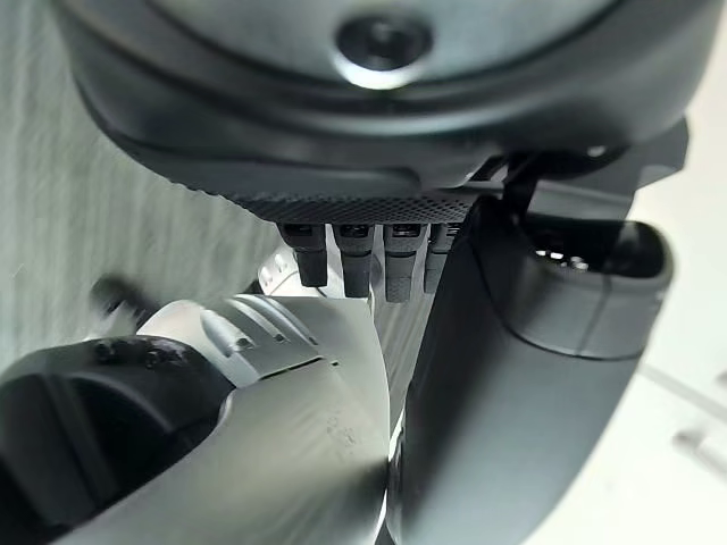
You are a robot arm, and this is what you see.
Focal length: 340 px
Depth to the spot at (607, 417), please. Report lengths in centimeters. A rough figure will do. 6
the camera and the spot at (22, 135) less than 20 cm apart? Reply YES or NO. NO
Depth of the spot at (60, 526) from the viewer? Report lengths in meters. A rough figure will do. 0.08
